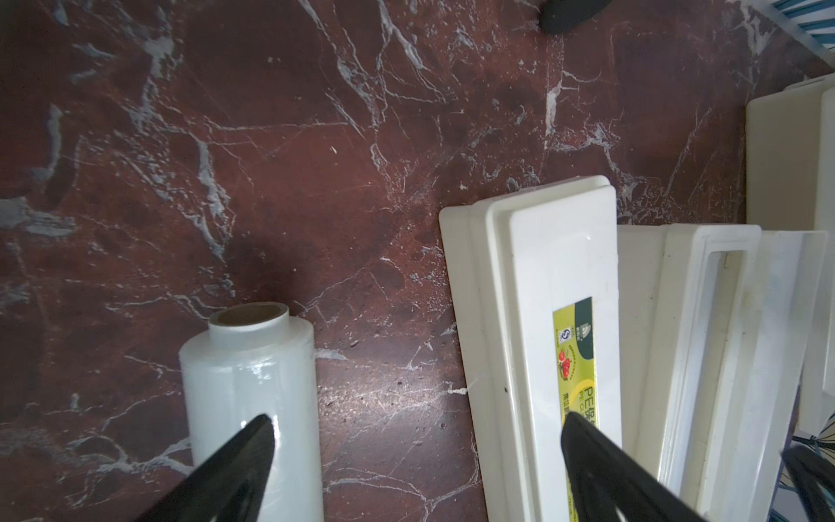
To grasp the plastic wrap roll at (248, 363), the jaws have to slide left.
Straight-line range from the fingertips to the yellow-green label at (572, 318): 12.0cm.
The approach-axis offset between the TCP and the plastic wrap roll is 4.5cm.
